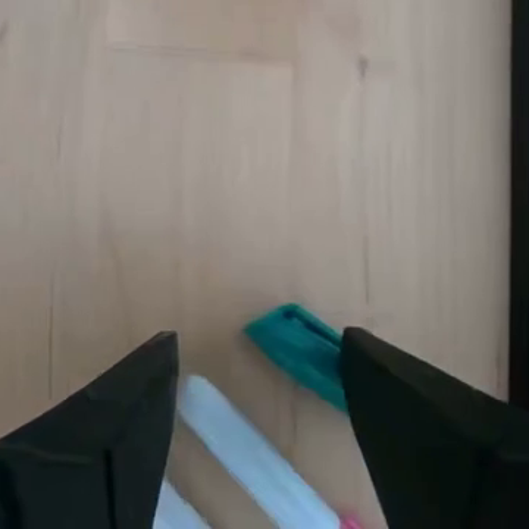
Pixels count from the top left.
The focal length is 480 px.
1. Distance of the teal cap from the lens? I need it in cm.
Depth: 10.8 cm.
2. lateral offset of the teal cap from the gripper fingers? I need it in cm.
1.0 cm to the right, more or less.
